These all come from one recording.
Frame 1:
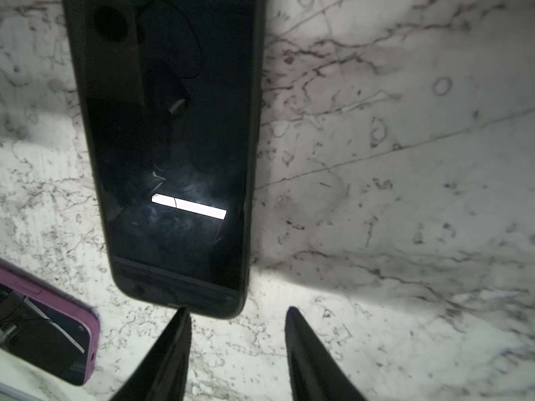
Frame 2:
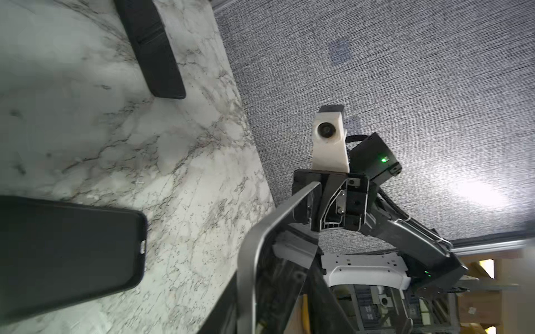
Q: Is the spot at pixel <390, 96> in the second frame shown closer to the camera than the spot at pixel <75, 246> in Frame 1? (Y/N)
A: N
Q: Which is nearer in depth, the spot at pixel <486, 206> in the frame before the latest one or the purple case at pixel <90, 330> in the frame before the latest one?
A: the spot at pixel <486, 206> in the frame before the latest one
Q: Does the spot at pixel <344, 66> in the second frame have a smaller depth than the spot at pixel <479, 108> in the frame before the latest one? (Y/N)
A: N
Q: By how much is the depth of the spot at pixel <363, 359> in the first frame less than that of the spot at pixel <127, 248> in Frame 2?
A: 72 mm
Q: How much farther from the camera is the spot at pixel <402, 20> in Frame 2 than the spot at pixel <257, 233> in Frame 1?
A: 449 mm
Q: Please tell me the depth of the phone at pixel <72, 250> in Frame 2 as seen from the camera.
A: roughly 157 mm
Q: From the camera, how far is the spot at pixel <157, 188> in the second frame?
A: roughly 248 mm
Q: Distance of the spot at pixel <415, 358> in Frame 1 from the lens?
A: roughly 121 mm
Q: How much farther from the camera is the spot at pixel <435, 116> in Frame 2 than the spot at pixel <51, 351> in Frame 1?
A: 470 mm
